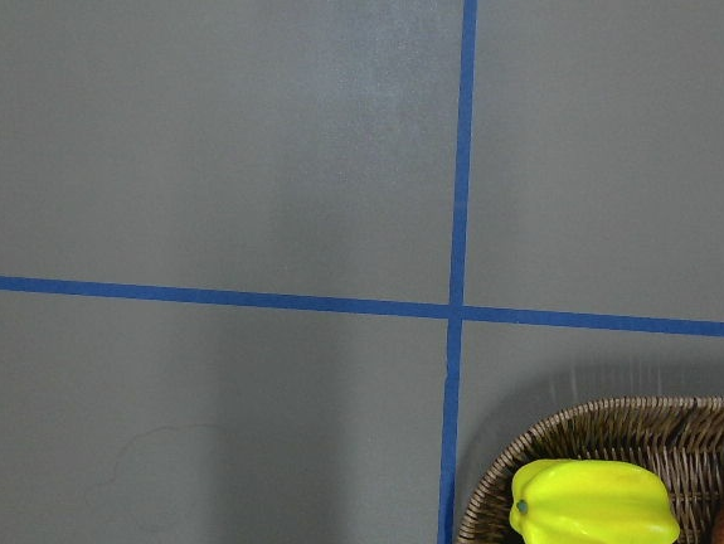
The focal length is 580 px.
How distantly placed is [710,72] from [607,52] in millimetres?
78

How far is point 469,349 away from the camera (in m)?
0.410

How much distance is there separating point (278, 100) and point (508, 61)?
176 mm

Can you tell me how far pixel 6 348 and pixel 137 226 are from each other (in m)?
0.128

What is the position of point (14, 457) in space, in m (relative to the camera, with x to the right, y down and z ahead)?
(-0.244, 0.131, 0.408)

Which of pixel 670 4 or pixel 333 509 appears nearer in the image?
pixel 333 509

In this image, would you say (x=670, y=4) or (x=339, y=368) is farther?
(x=670, y=4)

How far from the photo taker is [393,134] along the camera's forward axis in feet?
1.418

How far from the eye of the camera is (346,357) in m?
0.412

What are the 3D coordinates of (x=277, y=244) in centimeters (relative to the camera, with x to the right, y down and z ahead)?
(-6.2, -2.0, 42.3)

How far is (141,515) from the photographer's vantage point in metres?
0.401

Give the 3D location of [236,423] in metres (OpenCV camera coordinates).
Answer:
(-0.088, 0.106, 0.407)

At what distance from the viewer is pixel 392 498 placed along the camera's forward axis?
39.9cm

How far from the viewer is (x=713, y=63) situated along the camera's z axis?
433 millimetres

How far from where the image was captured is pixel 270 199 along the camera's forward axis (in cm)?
42.8

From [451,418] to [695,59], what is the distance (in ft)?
1.062

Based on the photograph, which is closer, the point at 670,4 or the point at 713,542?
the point at 713,542

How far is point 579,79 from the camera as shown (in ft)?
1.423

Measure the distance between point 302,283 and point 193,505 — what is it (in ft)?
0.556

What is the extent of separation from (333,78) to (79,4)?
212mm

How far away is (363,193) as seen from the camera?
0.427 meters
